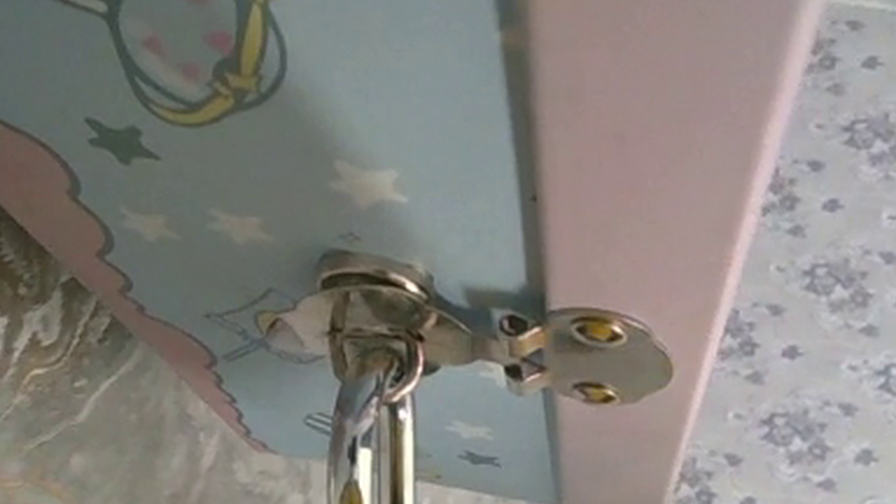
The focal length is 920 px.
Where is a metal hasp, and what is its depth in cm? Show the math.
Pixel: (591, 355)
Edges: (329, 314), (662, 346)
Apparent span = sqrt((662 - 329)^2 + (346 - 314)^2) = 335 px
Physical span: about 3.0 cm
Depth = focal length * physical span / apparent span = 920 * 3.0 / 335 = 8.2 cm
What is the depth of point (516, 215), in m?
0.068
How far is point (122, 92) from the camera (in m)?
0.069
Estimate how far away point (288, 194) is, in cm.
7.6
